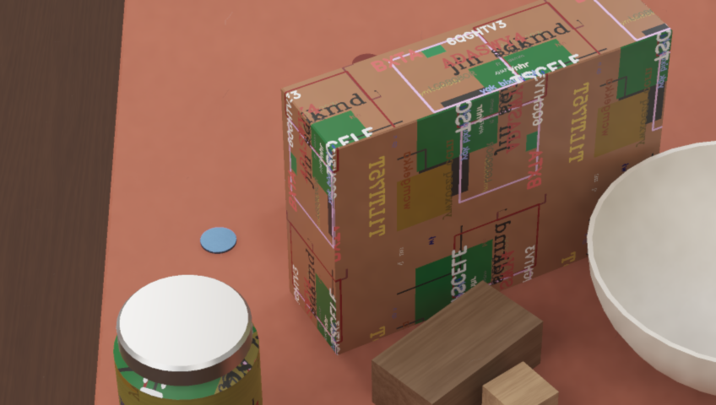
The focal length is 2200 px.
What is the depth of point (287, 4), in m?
1.552
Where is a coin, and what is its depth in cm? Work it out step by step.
Position in the image: (218, 240)
Edges: (200, 240), (235, 240)
Size in the image = 235 − 200 = 35 px
Real size ≈ 2.2 cm
Distance = focal length × real size ÷ size in the image = 2200 × 2.2 ÷ 35 = 138.3 cm
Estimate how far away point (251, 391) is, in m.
1.162
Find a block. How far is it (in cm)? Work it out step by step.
Position in the image: (458, 352)
Edges: (427, 319), (481, 396)
Size in the image = √((481 − 427)² + (396 − 319)²) = 94 px
Real size ≈ 5.4 cm
Distance = focal length × real size ÷ size in the image = 2200 × 5.4 ÷ 94 = 126.4 cm
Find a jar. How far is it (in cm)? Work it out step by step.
Position in the image: (187, 345)
Edges: (115, 340), (258, 340)
Size in the image = 258 − 115 = 143 px
Real size ≈ 7.7 cm
Distance = focal length × real size ÷ size in the image = 2200 × 7.7 ÷ 143 = 118.5 cm
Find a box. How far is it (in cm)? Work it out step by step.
Position in the image: (463, 159)
Edges: (287, 229), (665, 100)
Size in the image = √((665 − 287)² + (229 − 100)²) = 399 px
Real size ≈ 23.6 cm
Distance = focal length × real size ÷ size in the image = 2200 × 23.6 ÷ 399 = 130.1 cm
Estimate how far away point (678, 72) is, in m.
1.492
